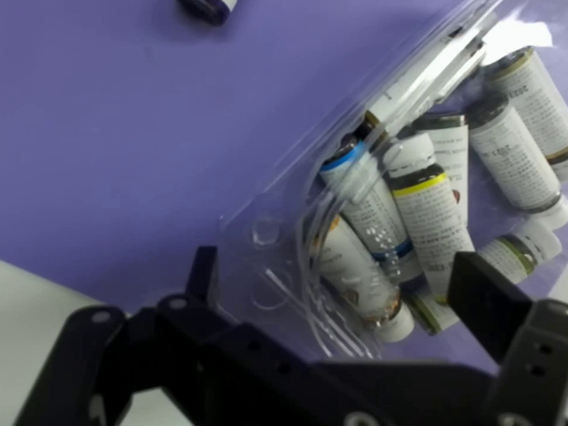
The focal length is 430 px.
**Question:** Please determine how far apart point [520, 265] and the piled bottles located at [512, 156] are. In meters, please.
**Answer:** 0.053

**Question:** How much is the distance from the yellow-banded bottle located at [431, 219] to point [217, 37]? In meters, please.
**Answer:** 0.122

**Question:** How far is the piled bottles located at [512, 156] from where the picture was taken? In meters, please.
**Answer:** 0.216

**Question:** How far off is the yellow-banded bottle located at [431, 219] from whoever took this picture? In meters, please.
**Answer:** 0.193

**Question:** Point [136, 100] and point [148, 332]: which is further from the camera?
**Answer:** point [136, 100]

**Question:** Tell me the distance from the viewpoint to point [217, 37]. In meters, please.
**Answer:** 0.189

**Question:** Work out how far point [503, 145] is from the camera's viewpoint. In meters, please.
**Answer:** 0.214

